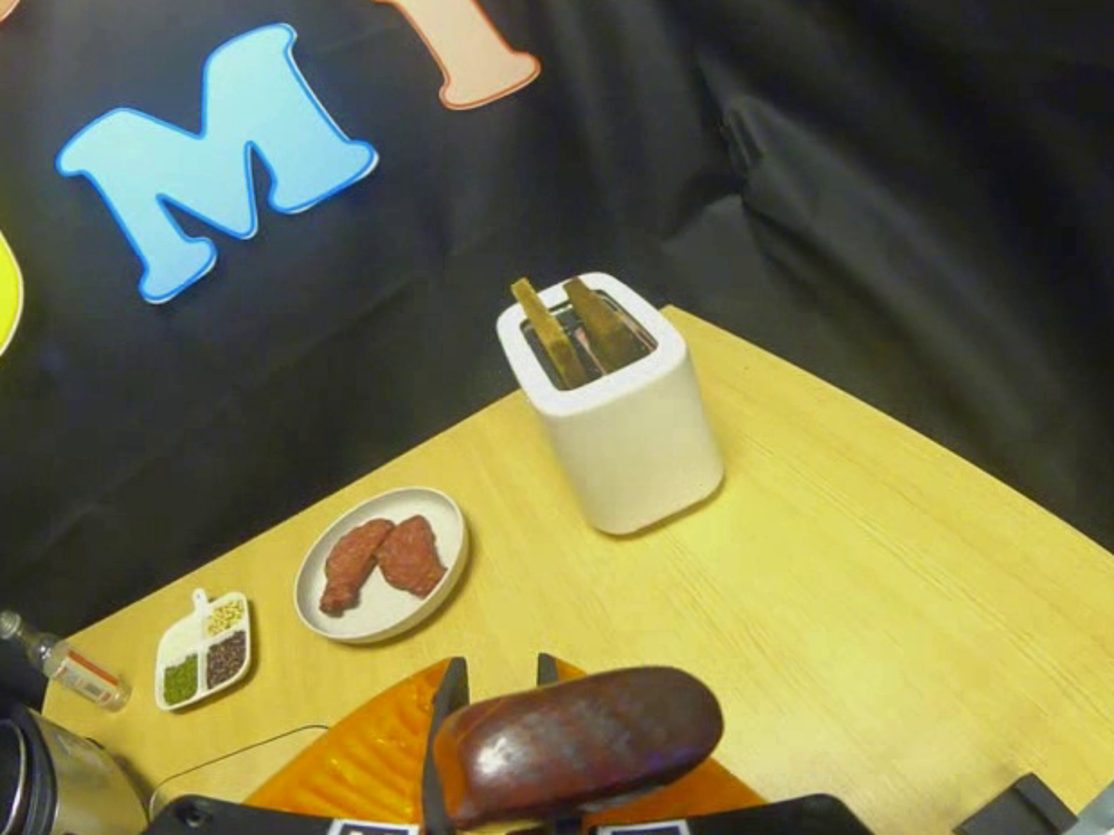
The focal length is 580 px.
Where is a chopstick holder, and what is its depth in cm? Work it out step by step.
Pixel: (619, 423)
Endpoints: (546, 433), (690, 361)
Span in the image = √((690 − 546)² + (433 − 361)²) = 161 px
True span ≈ 12.1 cm
Depth = focal length × true span / span in the image = 580 × 12.1 / 161 = 43.6 cm
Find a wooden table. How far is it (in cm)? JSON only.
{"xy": [879, 630], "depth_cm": 30.0}
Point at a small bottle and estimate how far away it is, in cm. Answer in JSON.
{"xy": [65, 661], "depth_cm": 49.8}
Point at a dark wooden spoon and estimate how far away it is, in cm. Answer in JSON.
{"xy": [576, 738], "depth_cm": 7.5}
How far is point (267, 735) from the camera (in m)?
0.452
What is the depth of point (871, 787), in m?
0.215
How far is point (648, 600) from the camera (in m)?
0.419
